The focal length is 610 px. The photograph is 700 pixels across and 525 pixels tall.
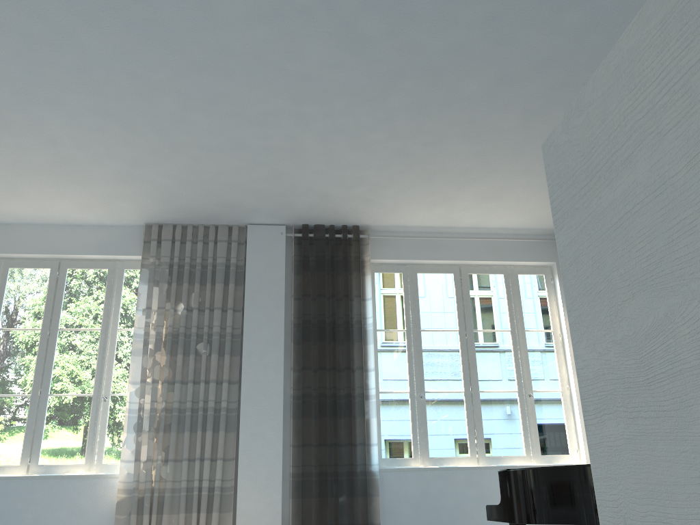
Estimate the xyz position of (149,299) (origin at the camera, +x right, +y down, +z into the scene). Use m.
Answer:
(-1.86, 0.27, 5.62)

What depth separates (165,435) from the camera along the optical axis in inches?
207

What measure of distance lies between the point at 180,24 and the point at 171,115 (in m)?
0.92

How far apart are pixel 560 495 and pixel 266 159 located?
3.19 metres

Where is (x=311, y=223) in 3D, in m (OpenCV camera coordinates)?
(-0.38, -0.46, 5.99)

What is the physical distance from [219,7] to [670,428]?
346 centimetres

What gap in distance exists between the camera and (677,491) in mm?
382

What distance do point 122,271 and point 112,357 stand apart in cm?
84

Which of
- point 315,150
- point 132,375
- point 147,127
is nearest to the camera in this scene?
point 147,127

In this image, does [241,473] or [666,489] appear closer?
[666,489]

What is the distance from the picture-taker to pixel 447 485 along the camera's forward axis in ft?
17.7

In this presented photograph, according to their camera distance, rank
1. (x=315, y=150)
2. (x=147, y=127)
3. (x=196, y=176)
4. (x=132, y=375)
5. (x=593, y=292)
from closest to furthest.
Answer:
(x=593, y=292)
(x=147, y=127)
(x=315, y=150)
(x=196, y=176)
(x=132, y=375)

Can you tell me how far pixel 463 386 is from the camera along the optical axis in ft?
19.2

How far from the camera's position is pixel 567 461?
569 cm

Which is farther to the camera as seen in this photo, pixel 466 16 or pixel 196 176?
pixel 196 176

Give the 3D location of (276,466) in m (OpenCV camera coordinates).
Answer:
(-0.63, 1.68, 5.20)

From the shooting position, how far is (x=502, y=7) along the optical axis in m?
3.39

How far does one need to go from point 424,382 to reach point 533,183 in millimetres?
2104

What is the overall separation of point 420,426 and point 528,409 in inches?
42.3

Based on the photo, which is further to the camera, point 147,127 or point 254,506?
point 254,506

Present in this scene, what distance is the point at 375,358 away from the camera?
584 centimetres

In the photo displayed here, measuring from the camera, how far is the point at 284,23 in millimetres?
3464

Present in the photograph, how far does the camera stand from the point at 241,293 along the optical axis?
5.79m
